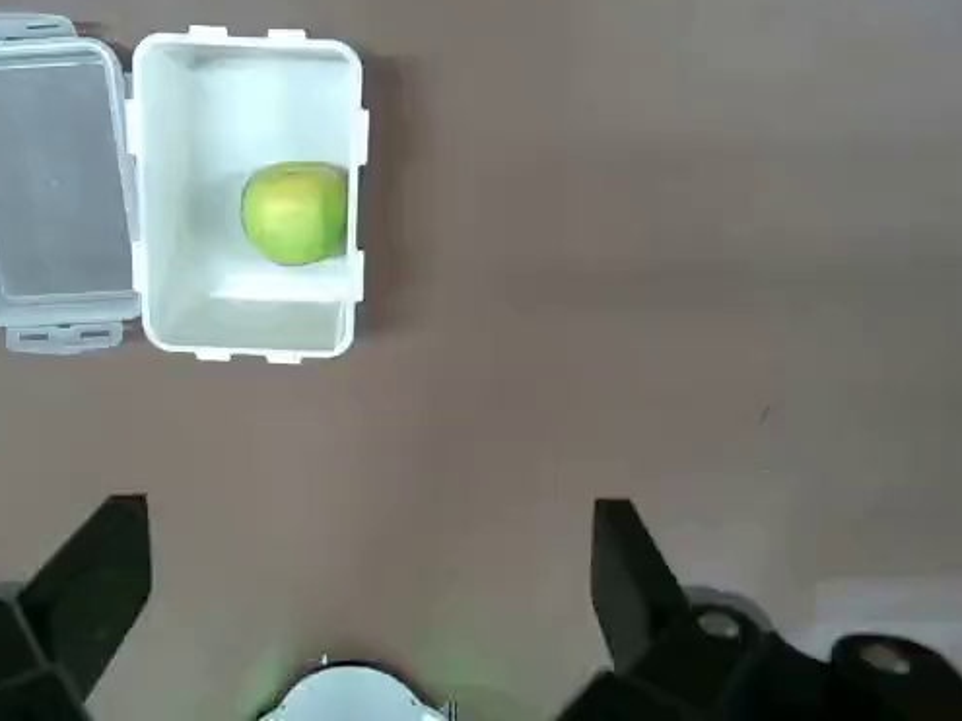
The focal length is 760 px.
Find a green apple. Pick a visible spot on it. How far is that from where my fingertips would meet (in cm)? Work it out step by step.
Where the fingertips would meet: at (375, 510), depth ≈ 15.6 cm
Green apple: at (294, 214), depth ≈ 51.1 cm
Ahead = object depth − fingertip depth = 51.1 − 15.6 = 35.5 cm
Right of the fingertips ≈ -7.3 cm
Down from the fingertips ≈ -8.5 cm
Straight-line distance = √(ahead² + right² + down²) = √(35.5² + (-7.3)² + (-8.5)²) = 37.2 cm
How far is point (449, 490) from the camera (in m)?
0.68
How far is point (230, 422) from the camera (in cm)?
66.2
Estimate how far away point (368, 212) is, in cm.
61.9
